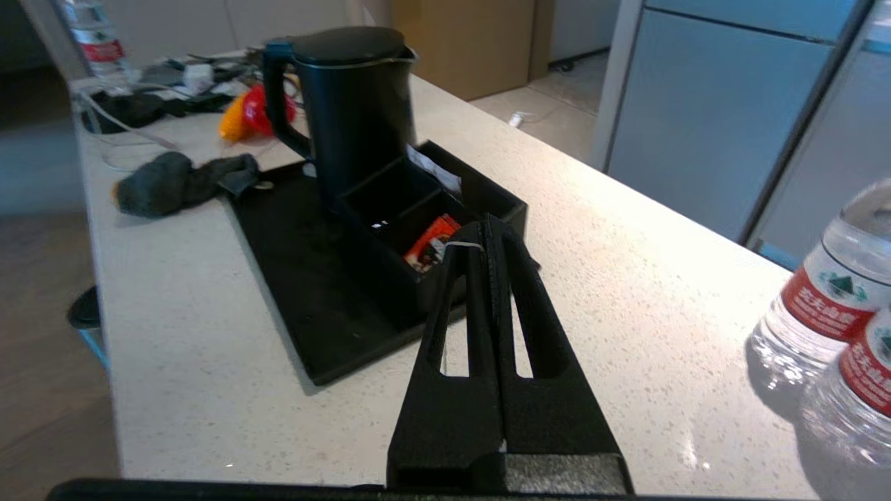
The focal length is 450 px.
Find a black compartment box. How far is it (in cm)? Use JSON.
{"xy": [381, 242], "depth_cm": 41.3}
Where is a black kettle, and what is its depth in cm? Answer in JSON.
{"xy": [351, 61], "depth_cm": 43.4}
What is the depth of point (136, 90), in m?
0.855
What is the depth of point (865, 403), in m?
0.274
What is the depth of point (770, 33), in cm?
113.9
